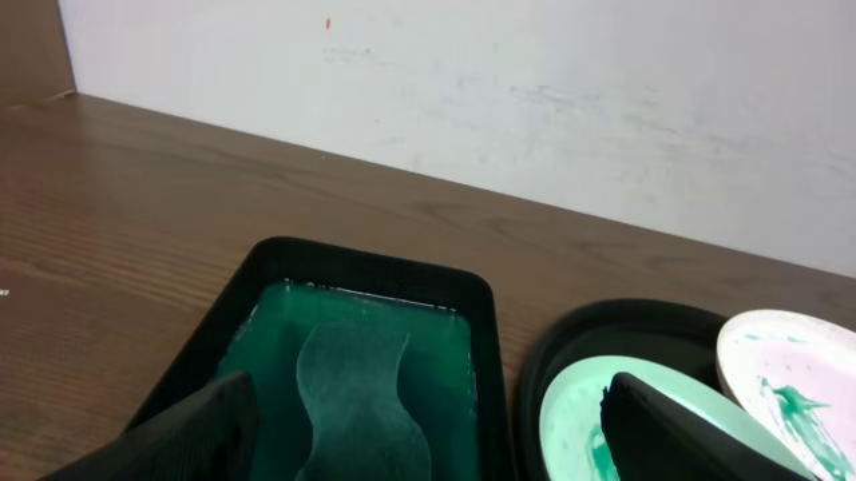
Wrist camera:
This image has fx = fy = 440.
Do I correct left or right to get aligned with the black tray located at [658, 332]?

right

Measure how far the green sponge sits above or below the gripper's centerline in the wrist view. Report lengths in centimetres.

12.4 down

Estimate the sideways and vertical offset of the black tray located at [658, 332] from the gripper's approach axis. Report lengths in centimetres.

21.4 right; 18.3 down

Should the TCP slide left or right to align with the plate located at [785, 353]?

right

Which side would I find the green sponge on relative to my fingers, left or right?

left

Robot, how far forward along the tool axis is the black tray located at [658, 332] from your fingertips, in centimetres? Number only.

25.6

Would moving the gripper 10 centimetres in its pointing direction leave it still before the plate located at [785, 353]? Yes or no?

yes

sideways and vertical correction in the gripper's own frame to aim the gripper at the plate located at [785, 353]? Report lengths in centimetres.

32.0 right; 18.9 down

